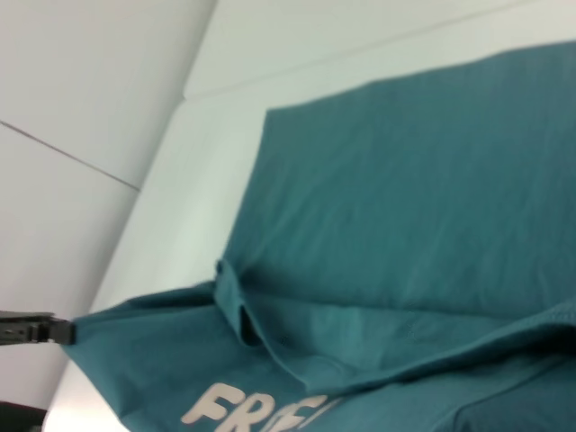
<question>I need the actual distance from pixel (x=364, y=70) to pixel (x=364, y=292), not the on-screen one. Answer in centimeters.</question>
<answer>26.3 cm</answer>
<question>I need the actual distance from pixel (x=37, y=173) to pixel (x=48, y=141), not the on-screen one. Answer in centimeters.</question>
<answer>5.3 cm</answer>
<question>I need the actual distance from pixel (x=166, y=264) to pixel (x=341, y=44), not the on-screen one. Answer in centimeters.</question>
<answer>37.9 cm</answer>
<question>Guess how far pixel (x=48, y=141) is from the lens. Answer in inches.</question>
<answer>34.5 in</answer>
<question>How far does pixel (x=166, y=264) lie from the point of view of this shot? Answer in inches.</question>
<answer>30.4 in</answer>
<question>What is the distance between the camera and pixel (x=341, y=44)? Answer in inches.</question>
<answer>25.7 in</answer>
